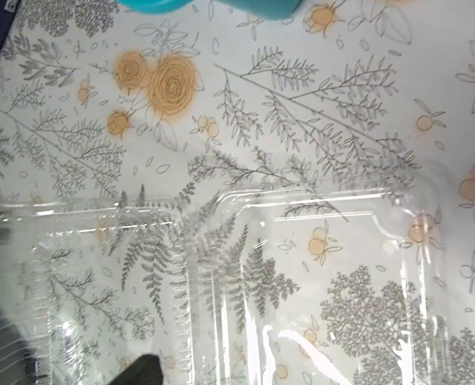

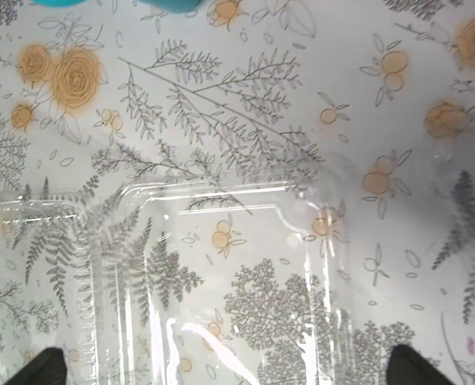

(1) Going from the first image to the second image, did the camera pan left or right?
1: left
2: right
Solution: 2
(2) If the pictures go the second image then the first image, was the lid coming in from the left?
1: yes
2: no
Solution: 1
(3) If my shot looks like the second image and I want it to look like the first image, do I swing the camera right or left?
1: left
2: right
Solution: 1
